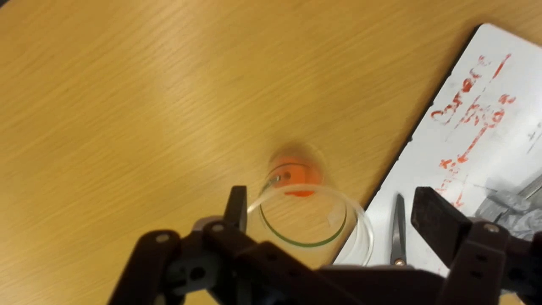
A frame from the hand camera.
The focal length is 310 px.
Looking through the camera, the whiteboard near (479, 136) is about 28 cm away.
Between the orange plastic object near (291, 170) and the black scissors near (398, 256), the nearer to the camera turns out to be the orange plastic object.
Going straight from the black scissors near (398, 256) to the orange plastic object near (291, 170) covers 16 cm.
